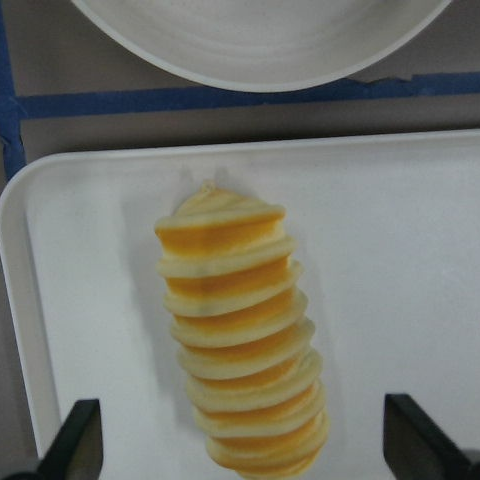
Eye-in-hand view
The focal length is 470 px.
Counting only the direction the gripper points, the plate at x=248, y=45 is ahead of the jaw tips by 2 in.
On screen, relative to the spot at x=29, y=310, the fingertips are lower.
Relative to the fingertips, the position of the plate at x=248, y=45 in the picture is higher.
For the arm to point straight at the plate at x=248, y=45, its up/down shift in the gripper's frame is 5 in up.
